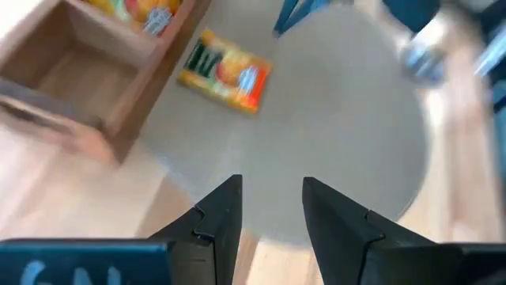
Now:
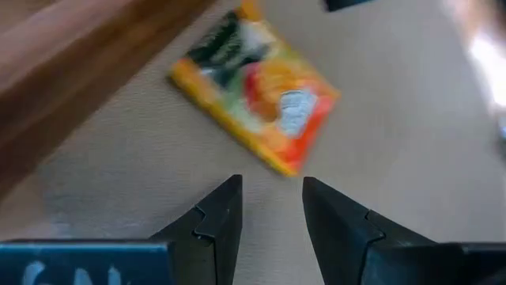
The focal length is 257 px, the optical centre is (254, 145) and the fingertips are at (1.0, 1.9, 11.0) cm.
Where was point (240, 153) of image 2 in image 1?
[224, 111]
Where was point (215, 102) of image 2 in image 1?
[203, 85]
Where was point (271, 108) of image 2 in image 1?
[234, 80]
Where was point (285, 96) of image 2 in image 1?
[239, 76]
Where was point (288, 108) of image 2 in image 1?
[244, 78]
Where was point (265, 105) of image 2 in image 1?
[230, 80]
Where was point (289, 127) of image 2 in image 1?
[247, 86]
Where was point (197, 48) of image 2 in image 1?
[188, 62]
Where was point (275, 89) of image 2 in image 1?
[233, 73]
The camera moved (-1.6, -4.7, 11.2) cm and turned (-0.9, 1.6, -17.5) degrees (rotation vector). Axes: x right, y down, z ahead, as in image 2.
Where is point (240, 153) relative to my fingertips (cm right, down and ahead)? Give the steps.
Match in image 1: (224, 111)
Lens distortion: small
With the camera's turn undone = (224, 111) rotated by (0.9, -1.6, 17.5) degrees = (229, 98)
Disparity in y = 98 − 153 = -55 px
Pixels from centre = 98 − 145 = -47 px
Depth = (focal length × move down − pixels from centre × move ahead) / disparity = (257 × (-4.7) − (-47) × 11.2) / (-55) = (-1207.9 − (-526.4)) / (-55) = -681.5 / (-55) = 12.4 cm
Right of the camera = (x − centre x) × depth / focal length = (240 − 254) × 12.4 / 257 = -0.7 cm
Down from the camera = (y − centre y) × depth / focal length = (153 − 145) × 12.4 / 257 = 0.4 cm
From the fingertips = (right, down, depth) − fingertips = (-0.7, 0.4, 12.4) − (1.0, 1.9, 11.0) = (-1.7, -1.5, 1.4) cm
Between the fingers? no
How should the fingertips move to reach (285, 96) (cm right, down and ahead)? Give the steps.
Match in image 1: (239, 76)
Lens distortion: small
With the camera's turn undone = (239, 76) rotated by (0.9, -1.6, 17.5) degrees = (254, 69)
Disparity in x = 254 − 285 = -31 px
Pixels from centre = 254 − 254 = 0 px
Depth = (focal length × move right − pixels from centre × move ahead) / disparity = (257 × (-1.6) − 0 × 11.2) / (-31) = (-411.2 − 0) / (-31) = -411.2 / (-31) = 13.3 cm
Right of the camera = (x − centre x) × depth / focal length = (285 − 254) × 13.3 / 257 = 1.6 cm
Down from the camera = (y − centre y) × depth / focal length = (96 − 145) × 13.3 / 257 = -2.5 cm
From the fingertips = (right, down, depth) − fingertips = (1.6, -2.5, 13.3) − (1.0, 1.9, 11.0) = (0.6, -4.4, 2.3) cm
Between the fingers? no
